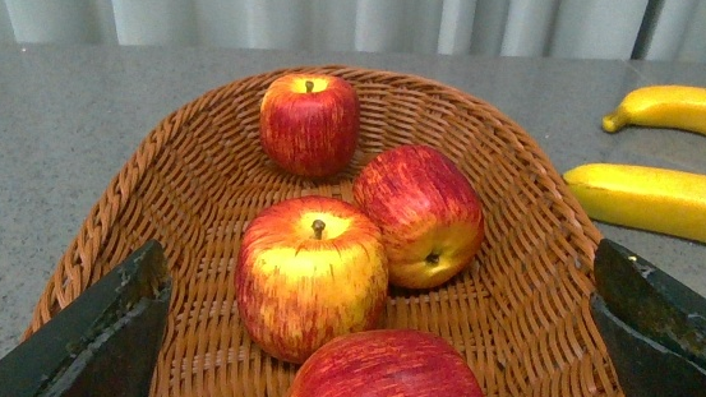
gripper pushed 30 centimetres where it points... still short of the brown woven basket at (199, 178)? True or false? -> false
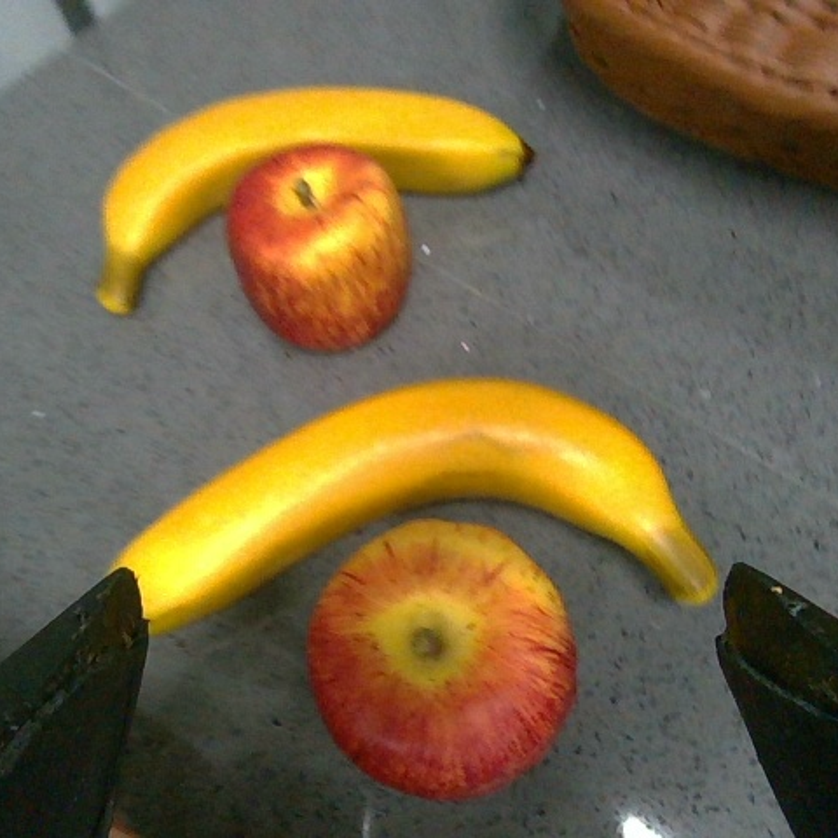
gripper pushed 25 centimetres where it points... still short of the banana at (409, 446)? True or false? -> false
